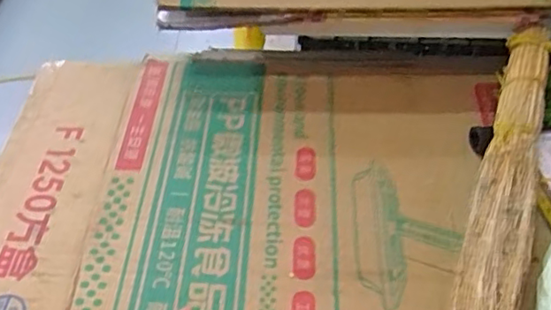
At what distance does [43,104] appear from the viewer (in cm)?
61.3

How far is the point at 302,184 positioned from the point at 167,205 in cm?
12.3

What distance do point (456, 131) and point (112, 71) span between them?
1.209 feet

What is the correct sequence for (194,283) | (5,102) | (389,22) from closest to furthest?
(194,283) < (389,22) < (5,102)

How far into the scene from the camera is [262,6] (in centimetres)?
57.4

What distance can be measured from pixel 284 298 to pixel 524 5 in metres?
0.370

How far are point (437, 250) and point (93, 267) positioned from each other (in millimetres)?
284

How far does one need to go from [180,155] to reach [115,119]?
8.7 centimetres

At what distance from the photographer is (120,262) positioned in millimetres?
486

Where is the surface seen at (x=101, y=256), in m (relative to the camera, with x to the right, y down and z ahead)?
(-0.144, 0.084, 0.489)

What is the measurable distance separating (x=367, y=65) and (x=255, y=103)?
14.6 cm

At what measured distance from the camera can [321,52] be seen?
0.695m

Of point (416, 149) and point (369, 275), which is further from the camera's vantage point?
point (416, 149)

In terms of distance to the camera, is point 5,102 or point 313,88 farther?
point 5,102

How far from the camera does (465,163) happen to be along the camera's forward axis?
563mm

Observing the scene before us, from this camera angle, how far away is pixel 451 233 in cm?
50.9

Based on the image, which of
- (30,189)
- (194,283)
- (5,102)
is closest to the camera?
(194,283)

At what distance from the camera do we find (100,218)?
51.5cm

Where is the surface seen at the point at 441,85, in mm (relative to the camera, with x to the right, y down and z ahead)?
(180, -76, 645)

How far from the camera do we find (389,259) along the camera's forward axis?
1.606 feet

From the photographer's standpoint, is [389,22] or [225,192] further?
[389,22]

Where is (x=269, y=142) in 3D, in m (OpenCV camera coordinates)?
(-0.006, -0.012, 0.582)

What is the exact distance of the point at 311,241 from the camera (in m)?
0.497
